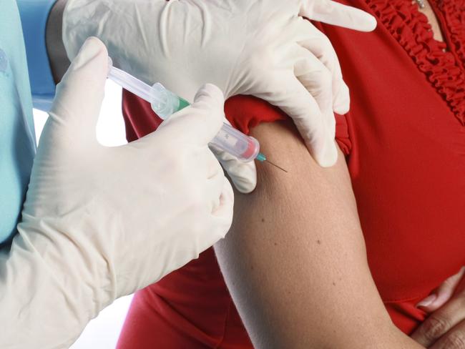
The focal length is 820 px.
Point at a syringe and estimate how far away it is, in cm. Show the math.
Pixel: (177, 104)
Opposite edges: (109, 69), (272, 164)
Size in pixels = √((272 - 109)² + (164 - 69)²) = 189 px
Physical size ≈ 11.3 cm
Depth = focal length · physical size / size in pixels = 820 · 11.3 / 189 = 49.0 cm
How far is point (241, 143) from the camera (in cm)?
49.0
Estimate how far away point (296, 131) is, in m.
0.54
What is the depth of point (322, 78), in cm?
53.8
